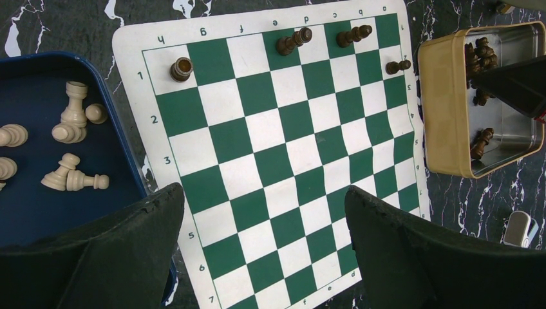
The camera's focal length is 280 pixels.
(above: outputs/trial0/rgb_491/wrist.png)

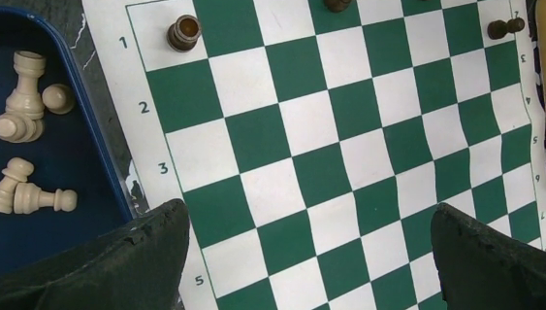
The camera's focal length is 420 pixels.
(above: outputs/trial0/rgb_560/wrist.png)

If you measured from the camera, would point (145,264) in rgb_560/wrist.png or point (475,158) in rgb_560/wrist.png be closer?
point (145,264) in rgb_560/wrist.png
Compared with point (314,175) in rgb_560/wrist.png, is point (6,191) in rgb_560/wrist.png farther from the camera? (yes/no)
no
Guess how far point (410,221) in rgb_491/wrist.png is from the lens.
9.3 centimeters
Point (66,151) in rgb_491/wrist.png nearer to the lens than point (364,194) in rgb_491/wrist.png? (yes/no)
no
